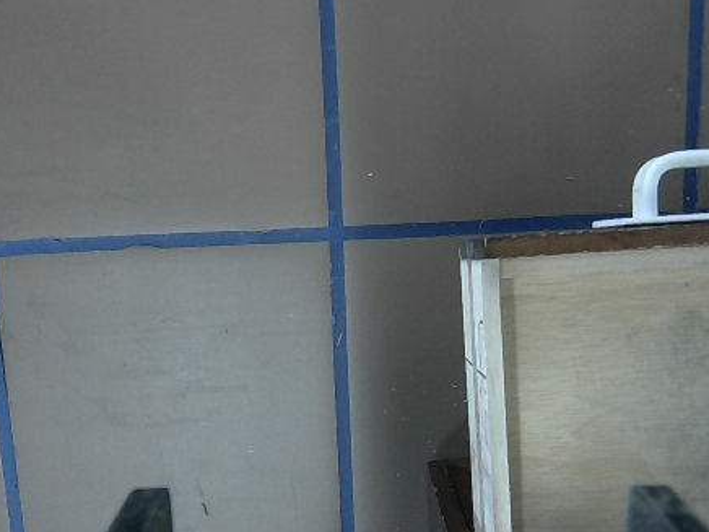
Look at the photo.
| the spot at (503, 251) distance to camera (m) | 0.334 |
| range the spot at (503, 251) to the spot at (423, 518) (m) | 0.277 |
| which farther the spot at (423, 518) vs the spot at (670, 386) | spot at (423, 518) |
